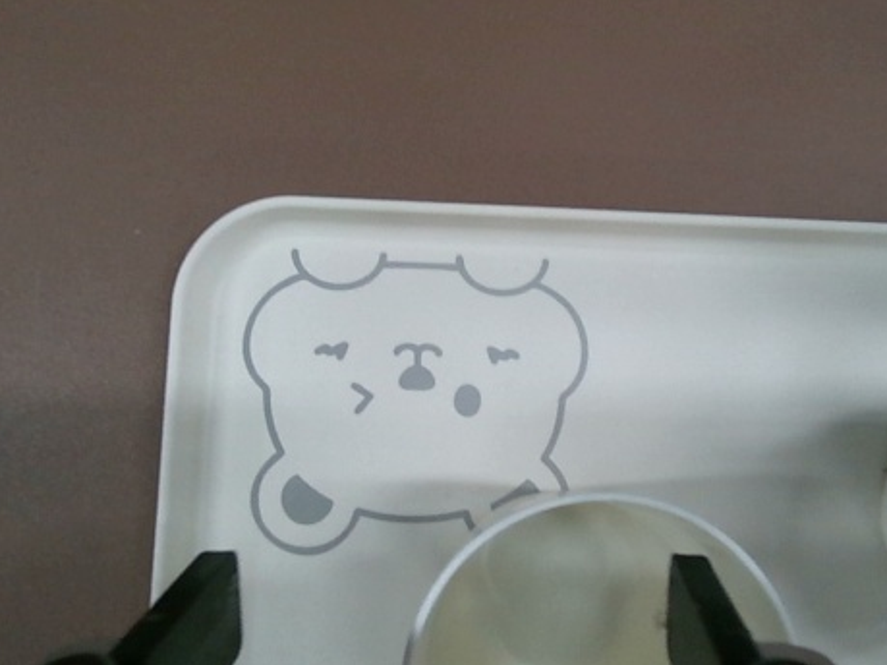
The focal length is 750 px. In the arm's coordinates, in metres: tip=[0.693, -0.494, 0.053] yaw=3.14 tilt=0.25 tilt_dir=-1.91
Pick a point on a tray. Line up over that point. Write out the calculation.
Tray: pixel (389, 368)
Where the gripper would land: (451, 558)
Gap right in the picture: about -0.017 m
Gap up in the picture: about 0.055 m
Picture right, in the arm's axes = (cos(yaw), sin(yaw)) = (cos(3.14), sin(3.14)) = (-1.000, 0.002)
Picture up, in the arm's axes = (-sin(yaw), cos(yaw)) = (-0.002, -1.000)
Move = gap right * picture right + gap up * picture up = -0.017 * (-1.000, 0.002) + 0.055 * (-0.002, -1.000) = (0.017, -0.055) m
Target = tip + move = (0.693, -0.494) + (0.017, -0.055) = (0.710, -0.549) m
Distance to move = sqrt(0.017^2 + (-0.055)^2) = 0.058 m
Already lined up (within 0.02 m)? 0.058 >= 0.02, so no
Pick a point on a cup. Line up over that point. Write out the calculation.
Cup: pixel (536, 658)
Where the gripper would land: (451, 558)
Gap right in the picture: about 0.024 m
Gap up in the picture: about -0.030 m
Picture right, in the arm's axes = (cos(yaw), sin(yaw)) = (cos(3.14), sin(3.14)) = (-1.000, 0.002)
Picture up, in the arm's axes = (-sin(yaw), cos(yaw)) = (-0.002, -1.000)
Move = gap right * picture right + gap up * picture up = 0.024 * (-1.000, 0.002) + (-0.030) * (-0.002, -1.000) = (-0.024, 0.030) m
Target = tip + move = (0.693, -0.494) + (-0.024, 0.030) = (0.669, -0.464) m
Distance to move = sqrt((-0.024)^2 + 0.030^2) = 0.038 m
Already lined up (within 0.02 m)? 0.038 >= 0.02, so no
